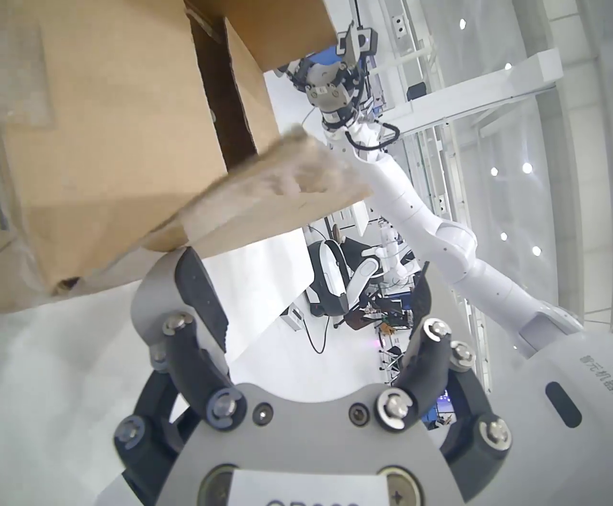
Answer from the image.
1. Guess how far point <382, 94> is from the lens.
608.4 cm
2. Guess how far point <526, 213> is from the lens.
569.0 cm
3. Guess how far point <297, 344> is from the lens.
183.1 cm
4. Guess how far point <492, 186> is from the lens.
658.6 cm
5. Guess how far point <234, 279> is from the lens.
44.0 cm
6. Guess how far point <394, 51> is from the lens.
555.3 cm
